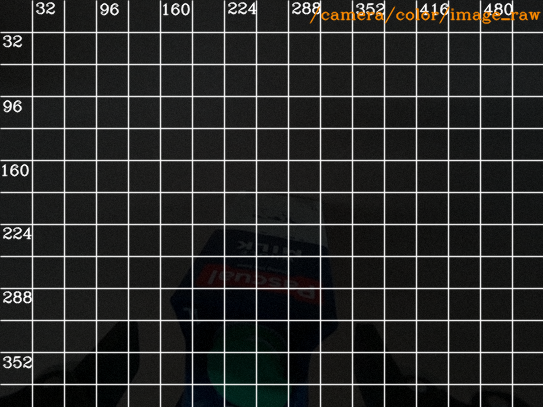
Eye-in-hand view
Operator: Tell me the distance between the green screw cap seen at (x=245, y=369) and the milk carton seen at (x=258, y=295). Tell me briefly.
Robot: 3.0 cm or so.
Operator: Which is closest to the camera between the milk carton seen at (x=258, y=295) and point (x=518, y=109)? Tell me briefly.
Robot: It looks like the milk carton seen at (x=258, y=295) is nearer.
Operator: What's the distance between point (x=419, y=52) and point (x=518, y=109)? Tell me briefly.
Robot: 9.5 cm or so.
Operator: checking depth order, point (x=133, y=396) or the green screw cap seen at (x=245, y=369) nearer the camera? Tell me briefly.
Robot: The green screw cap seen at (x=245, y=369), I think.
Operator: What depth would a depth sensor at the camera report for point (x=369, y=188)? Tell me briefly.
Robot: Somewhere near 32.6 cm.
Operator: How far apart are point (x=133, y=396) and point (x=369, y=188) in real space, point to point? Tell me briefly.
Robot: Close to 34.3 cm.
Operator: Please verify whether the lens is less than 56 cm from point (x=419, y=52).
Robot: yes
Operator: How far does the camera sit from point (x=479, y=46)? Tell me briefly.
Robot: Its depth is about 28.9 cm.
